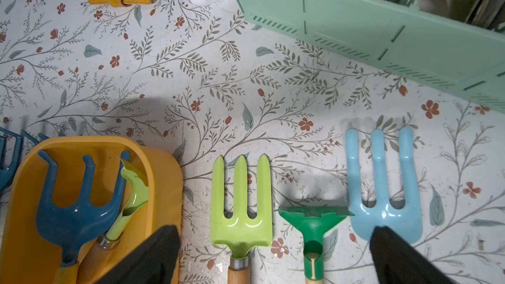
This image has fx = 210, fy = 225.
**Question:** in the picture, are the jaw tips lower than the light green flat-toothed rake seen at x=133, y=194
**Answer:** yes

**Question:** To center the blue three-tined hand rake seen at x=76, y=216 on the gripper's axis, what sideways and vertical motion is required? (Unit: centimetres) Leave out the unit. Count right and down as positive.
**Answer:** -23.8, 11.4

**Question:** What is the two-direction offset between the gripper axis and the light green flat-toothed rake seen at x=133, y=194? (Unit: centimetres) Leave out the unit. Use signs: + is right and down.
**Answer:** -17.5, 9.7

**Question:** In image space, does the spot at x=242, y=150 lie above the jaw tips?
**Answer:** yes

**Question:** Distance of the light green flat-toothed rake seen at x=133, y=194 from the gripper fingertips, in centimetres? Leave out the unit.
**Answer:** 23.2

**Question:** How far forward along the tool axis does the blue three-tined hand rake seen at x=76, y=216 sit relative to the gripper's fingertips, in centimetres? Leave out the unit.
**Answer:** 10.4

